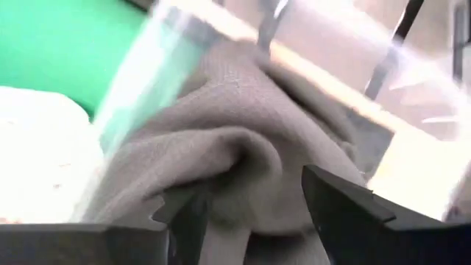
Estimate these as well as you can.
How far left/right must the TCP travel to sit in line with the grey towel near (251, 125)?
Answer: Looks like 4 mm to the left.
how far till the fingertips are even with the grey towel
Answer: Close to 21 mm.
